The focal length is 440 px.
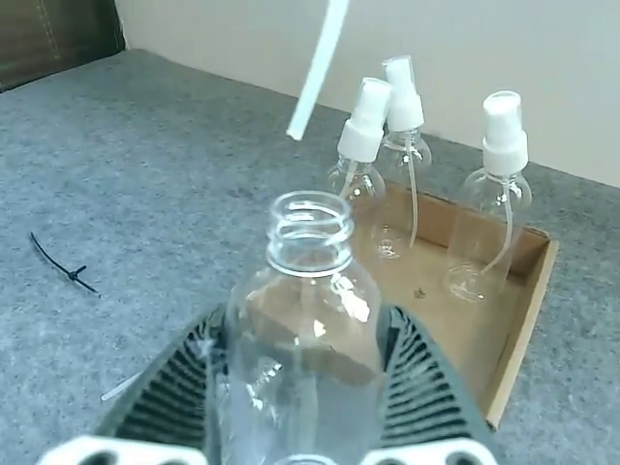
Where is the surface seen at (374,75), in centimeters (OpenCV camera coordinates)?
(6.0, -17.8, 49.3)

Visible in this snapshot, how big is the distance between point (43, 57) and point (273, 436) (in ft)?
2.334

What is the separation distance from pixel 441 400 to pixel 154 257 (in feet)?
0.968

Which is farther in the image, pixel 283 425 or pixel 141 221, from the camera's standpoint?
pixel 141 221

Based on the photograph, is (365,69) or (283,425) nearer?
(283,425)

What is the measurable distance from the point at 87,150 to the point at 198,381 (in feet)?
1.450

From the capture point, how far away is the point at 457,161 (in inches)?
17.68

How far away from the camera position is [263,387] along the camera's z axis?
0.113 meters

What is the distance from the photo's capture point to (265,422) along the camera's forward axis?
4.58 inches

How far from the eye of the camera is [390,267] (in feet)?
1.085

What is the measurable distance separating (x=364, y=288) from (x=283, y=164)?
0.345 metres

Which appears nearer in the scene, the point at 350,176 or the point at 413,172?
the point at 350,176

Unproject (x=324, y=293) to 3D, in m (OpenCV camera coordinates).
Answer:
(0.001, 0.015, 0.110)

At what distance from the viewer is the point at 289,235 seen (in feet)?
0.354

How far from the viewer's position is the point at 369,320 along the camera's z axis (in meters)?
0.111

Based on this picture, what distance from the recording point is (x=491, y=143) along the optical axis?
23.1 centimetres

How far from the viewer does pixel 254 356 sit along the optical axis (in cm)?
11.1

